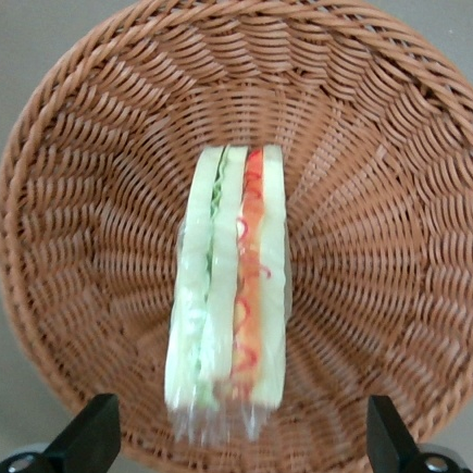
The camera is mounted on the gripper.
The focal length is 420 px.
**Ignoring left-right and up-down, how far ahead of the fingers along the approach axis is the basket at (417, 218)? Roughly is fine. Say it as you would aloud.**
four inches

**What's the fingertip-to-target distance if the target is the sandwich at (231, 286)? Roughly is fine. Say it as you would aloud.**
two inches

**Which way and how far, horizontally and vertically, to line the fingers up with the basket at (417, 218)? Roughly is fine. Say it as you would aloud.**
right by four inches, then up by three inches

